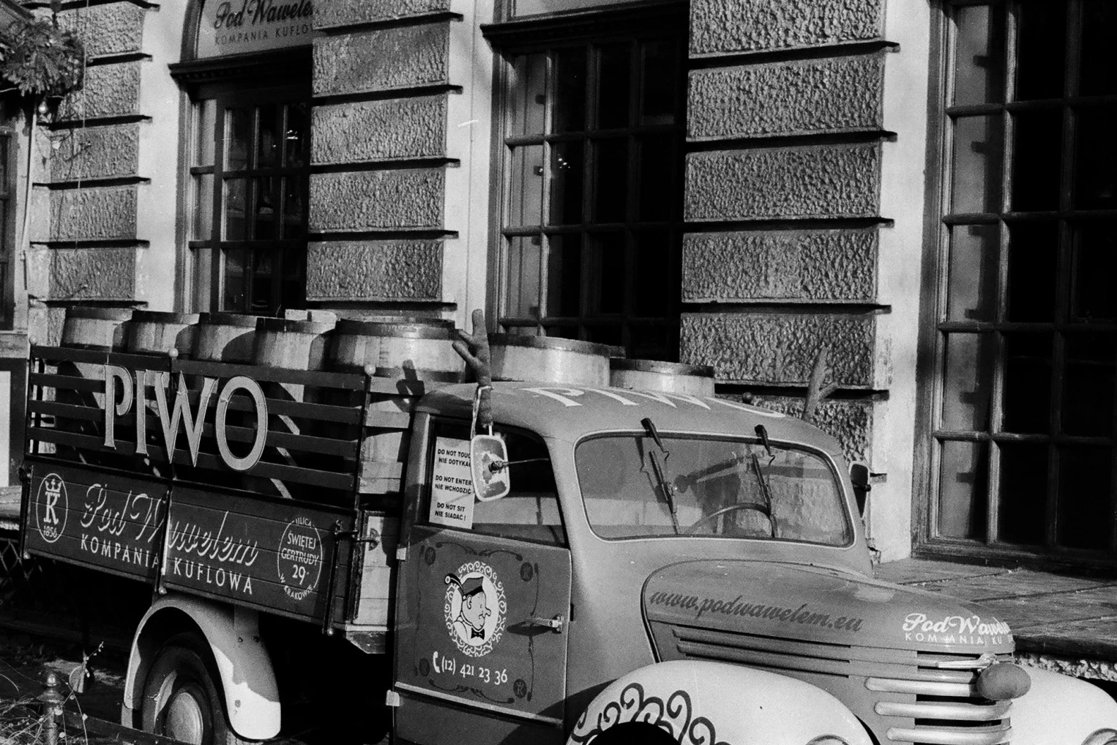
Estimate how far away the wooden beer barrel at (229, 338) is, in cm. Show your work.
Opposite edges: (195, 338), (255, 338)
True size ≈ 27.2 cm
Size in pixels = 255 − 195 = 60 px
Focal length ≈ 1930 px
Depth = focal length × true size ÷ size in pixels = 1930 × 27.2 ÷ 60 = 874.9 cm
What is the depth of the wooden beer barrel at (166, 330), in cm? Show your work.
Opposite edges: (125, 329), (196, 335)
True size ≈ 34.1 cm
Size in pixels = √((196 − 125)² + (335 − 329)²) = 71 px
Depth = focal length × true size ÷ size in pixels = 1930 × 34.1 ÷ 71 = 926.9 cm
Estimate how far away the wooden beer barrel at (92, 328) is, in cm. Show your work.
Opposite edges: (62, 324), (125, 329)
True size ≈ 31.4 cm
Size in pixels = √((125 − 62)² + (329 − 324)²) = 63 px
Depth = focal length × true size ÷ size in pixels = 1930 × 31.4 ÷ 63 = 961.9 cm
